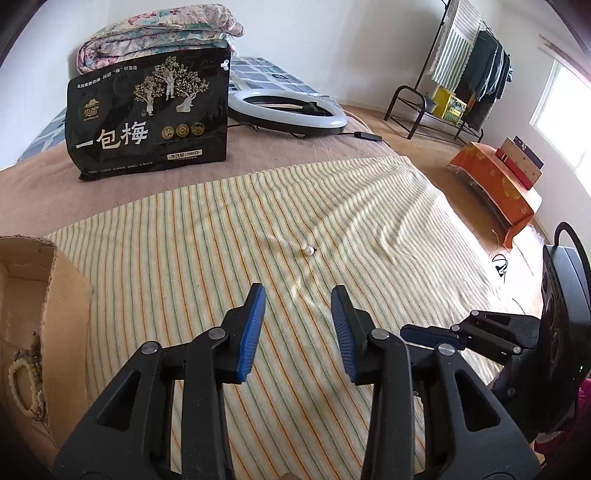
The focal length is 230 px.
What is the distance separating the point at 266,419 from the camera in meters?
0.116

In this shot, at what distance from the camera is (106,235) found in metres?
0.172

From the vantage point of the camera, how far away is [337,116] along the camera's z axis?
398 mm

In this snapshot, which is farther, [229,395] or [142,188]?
[142,188]

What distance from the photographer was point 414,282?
21.8cm

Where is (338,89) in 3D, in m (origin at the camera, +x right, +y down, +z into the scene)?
(0.345, -1.158, 1.564)

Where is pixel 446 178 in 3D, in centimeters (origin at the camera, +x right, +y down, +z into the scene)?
(99.1, -35.8, 123.4)

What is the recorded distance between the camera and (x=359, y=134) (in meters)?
0.426

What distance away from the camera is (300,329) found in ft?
0.543

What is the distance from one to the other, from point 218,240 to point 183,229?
3.8 cm

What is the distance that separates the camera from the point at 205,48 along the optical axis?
0.184 m

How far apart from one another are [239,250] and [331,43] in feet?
5.668

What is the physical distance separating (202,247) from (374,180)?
25.3 cm

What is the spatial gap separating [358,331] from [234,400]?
0.109 metres

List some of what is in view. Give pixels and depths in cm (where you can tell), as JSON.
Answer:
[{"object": "clothes rack", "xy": [465, 74]}, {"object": "orange-covered bench", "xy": [498, 184]}, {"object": "cardboard box", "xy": [62, 295]}, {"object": "ring light", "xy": [288, 110]}, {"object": "black snack bag", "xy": [147, 118], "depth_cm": 20.9}]

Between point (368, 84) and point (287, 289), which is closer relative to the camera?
point (287, 289)

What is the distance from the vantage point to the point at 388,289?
206 mm

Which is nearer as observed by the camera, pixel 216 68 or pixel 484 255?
pixel 216 68
